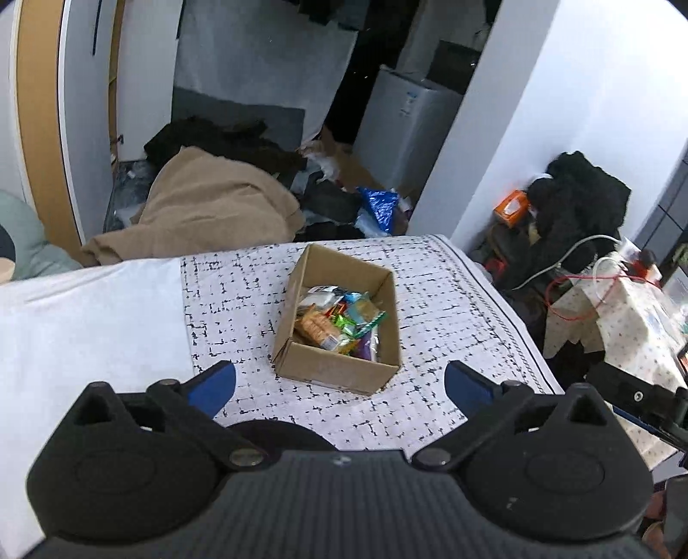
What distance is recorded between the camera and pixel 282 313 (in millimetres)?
486

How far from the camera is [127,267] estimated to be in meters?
0.488

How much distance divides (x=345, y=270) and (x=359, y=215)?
100.9cm

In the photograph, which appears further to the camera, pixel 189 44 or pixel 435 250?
pixel 189 44

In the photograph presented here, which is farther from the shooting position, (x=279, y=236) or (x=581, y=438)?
(x=279, y=236)

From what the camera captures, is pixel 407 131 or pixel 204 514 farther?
pixel 407 131

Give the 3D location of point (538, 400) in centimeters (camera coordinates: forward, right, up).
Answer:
(7.9, 6.1, -3.5)

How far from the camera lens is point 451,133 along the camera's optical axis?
41.01 inches

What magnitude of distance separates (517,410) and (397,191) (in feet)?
5.246

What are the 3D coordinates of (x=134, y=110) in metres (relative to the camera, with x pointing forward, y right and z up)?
(1.248, -1.080, 0.923)

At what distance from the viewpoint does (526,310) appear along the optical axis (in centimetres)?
101.0

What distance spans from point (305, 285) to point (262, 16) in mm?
1653

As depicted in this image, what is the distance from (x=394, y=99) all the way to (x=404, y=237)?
102.5 centimetres

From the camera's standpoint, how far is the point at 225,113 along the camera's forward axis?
1.562 meters

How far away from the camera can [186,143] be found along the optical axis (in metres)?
1.285

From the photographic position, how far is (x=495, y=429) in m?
0.066

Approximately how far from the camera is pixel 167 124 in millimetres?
1360

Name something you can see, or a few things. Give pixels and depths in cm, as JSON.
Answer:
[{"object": "tan blanket", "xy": [215, 207], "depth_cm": 73.9}, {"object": "open cardboard box", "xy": [336, 372], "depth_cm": 40.4}, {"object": "plain white sheet", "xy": [86, 318], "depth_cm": 39.6}, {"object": "black-and-white patterned cloth", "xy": [240, 301], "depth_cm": 51.2}]
